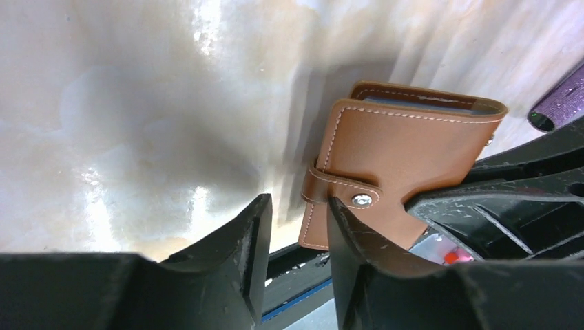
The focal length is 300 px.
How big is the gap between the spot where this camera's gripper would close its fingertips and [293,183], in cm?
1.9

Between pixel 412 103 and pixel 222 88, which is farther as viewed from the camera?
pixel 412 103

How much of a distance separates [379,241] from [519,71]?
278mm

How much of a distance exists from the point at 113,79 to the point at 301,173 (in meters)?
0.103

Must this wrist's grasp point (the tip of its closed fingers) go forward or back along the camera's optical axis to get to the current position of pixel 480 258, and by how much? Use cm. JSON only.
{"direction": "forward", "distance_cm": 2.7}

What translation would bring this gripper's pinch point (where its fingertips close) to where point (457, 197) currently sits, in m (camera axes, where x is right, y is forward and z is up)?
(0.083, 0.004, 0.002)

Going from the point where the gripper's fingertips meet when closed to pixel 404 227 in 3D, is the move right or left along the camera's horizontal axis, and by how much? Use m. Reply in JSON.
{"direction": "right", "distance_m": 0.063}

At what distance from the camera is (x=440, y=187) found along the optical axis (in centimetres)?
15.6

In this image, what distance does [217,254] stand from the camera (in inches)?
2.99

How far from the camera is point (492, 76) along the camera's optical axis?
0.240 meters

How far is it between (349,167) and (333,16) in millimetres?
64

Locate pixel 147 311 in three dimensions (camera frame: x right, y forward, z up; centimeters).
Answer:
(-2.0, 3.9, -2.0)

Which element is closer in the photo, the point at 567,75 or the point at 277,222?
the point at 277,222

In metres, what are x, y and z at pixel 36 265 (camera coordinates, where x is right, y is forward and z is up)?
(-0.029, 0.033, -0.011)

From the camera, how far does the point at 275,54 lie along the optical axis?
0.107m

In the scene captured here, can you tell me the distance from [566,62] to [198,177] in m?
0.433

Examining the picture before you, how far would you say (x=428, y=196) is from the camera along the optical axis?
15.5 cm

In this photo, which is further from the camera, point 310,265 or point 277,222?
point 310,265

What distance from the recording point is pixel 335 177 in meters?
0.139

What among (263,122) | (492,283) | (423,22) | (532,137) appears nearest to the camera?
(492,283)

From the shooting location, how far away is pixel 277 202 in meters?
0.169

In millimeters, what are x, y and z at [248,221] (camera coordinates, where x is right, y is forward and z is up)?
(-17, 104, -20)

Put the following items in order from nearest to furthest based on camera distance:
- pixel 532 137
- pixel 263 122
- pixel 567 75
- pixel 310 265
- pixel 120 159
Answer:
pixel 120 159, pixel 263 122, pixel 310 265, pixel 567 75, pixel 532 137

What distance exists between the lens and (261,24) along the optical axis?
9.7 centimetres

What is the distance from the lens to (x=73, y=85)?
0.252 feet

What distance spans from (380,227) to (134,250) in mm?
126

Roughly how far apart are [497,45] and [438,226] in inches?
5.56
